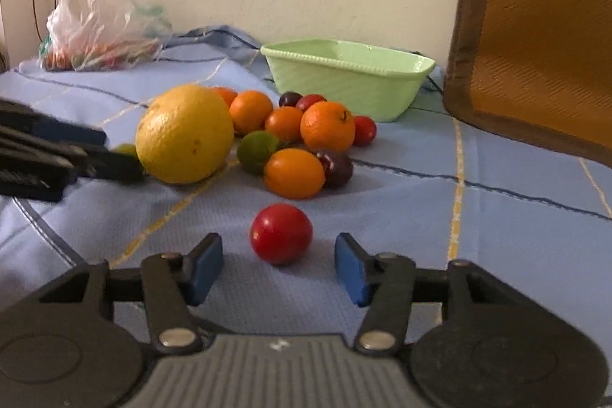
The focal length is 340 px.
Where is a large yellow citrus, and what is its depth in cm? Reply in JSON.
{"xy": [185, 134], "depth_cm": 19.1}
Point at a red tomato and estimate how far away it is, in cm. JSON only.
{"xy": [281, 233], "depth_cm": 15.1}
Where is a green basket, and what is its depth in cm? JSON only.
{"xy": [377, 83], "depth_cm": 29.1}
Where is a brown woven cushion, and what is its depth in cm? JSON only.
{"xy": [548, 56], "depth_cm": 33.8}
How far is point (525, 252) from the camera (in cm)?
15.8
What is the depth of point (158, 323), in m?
0.06
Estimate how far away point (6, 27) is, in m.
0.59
